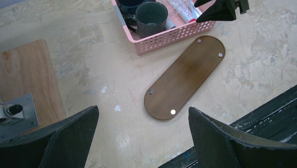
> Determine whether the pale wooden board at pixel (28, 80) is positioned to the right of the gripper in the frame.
No
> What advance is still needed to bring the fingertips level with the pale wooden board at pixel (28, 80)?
About 0.215 metres along the axis.
